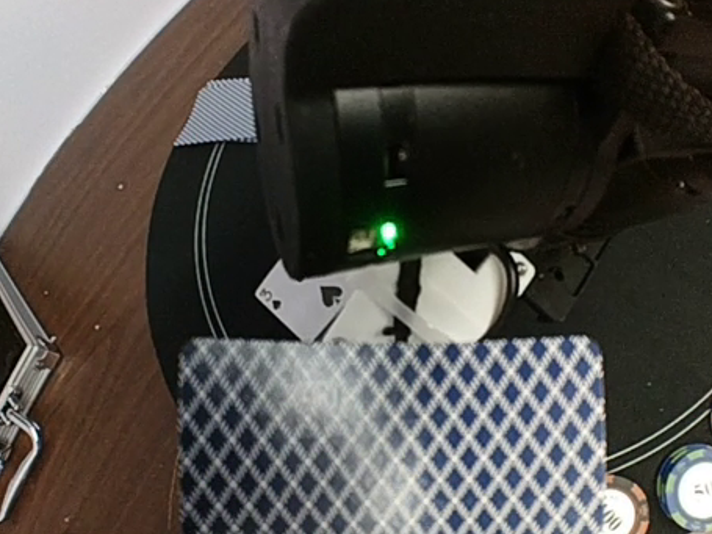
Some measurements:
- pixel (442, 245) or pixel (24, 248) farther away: Pixel (24, 248).
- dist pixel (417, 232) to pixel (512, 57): 1.3 in.
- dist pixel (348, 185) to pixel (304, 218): 0.3 in.
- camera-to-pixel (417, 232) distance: 3.4 in.
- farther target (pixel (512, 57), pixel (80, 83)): Pixel (80, 83).
